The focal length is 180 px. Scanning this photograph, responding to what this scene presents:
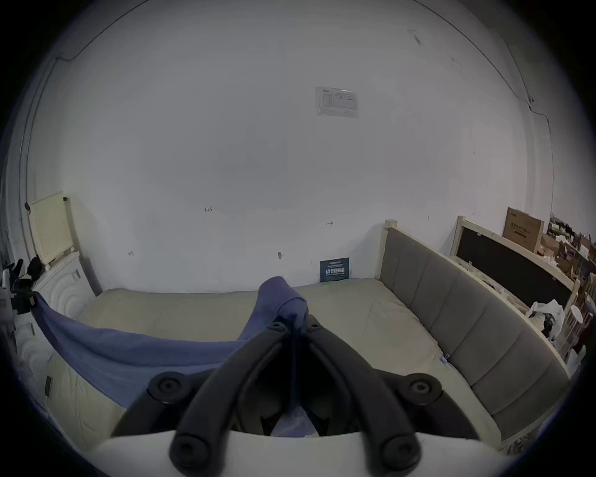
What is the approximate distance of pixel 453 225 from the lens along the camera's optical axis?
105.4cm

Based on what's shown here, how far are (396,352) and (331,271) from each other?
1.927ft

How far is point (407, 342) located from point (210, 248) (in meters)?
1.003

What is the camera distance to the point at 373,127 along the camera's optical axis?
751 mm

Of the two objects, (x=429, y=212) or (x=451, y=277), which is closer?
(x=451, y=277)

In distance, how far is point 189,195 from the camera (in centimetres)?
75.7

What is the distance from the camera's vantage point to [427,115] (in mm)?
730

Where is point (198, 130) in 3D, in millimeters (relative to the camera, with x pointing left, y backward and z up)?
(475, -657, 517)

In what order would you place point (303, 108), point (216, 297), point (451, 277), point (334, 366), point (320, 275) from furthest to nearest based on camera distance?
point (320, 275), point (216, 297), point (303, 108), point (451, 277), point (334, 366)

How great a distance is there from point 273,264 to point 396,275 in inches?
25.42

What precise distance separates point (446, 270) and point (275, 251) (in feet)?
2.574

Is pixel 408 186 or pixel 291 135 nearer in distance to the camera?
pixel 291 135

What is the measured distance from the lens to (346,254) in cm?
98.3

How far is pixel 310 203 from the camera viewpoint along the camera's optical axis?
0.856 m

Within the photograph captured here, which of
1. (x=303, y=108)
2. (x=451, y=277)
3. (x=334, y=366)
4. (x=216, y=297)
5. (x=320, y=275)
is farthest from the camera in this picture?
(x=320, y=275)

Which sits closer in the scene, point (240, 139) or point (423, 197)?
point (240, 139)

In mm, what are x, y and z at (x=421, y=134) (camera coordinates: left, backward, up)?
(-752, -779, 632)

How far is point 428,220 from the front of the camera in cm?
99.4

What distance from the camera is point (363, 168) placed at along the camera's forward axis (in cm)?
82.4

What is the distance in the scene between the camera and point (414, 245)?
673 millimetres

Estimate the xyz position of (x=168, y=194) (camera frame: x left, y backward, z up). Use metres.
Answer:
(0.670, -0.734, 0.229)

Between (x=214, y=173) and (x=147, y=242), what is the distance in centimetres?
58.8

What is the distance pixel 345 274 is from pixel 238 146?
90.8cm
